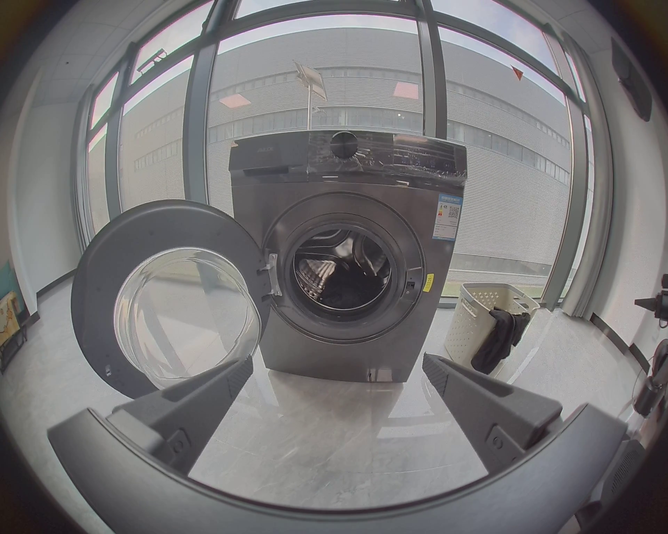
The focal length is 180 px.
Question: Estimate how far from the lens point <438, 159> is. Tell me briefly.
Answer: From where the picture was taken, point <438, 159> is about 13.2 inches away.

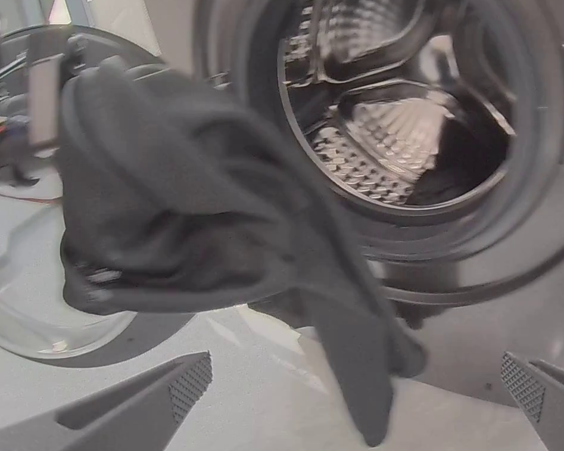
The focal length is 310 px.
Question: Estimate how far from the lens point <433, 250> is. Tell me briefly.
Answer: From where the picture was taken, point <433, 250> is about 11.4 inches away.

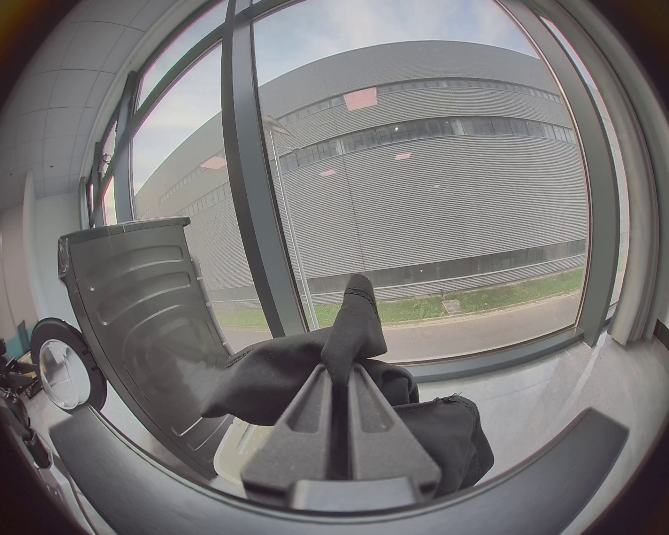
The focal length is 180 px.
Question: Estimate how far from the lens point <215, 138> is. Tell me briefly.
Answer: From where the picture was taken, point <215, 138> is about 26.2 inches away.

